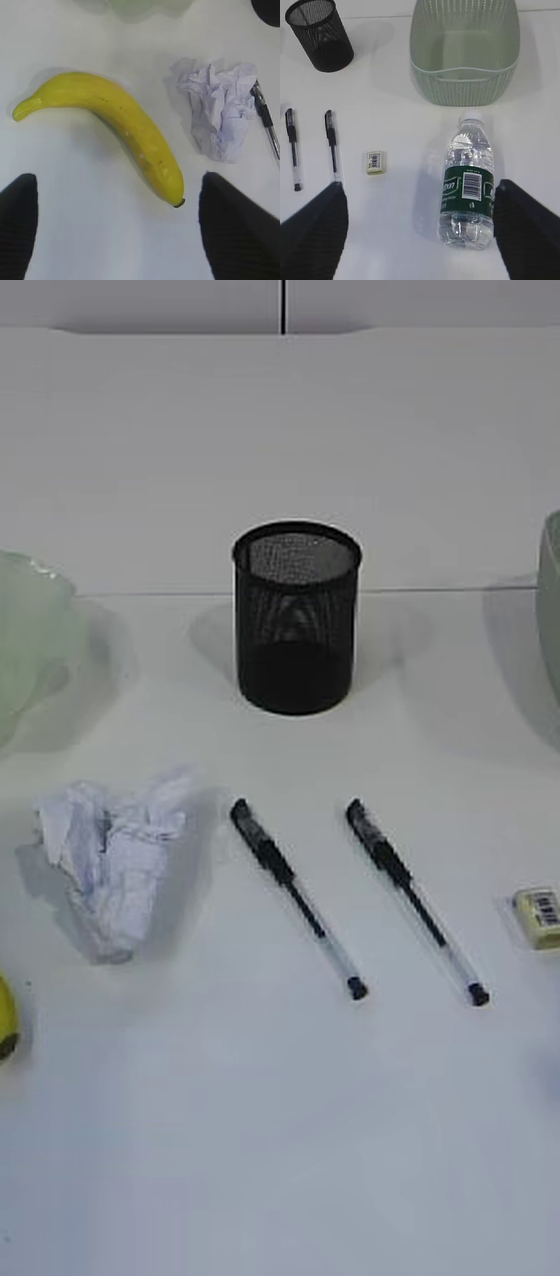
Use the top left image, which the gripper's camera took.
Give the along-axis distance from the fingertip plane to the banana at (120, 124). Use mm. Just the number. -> 195
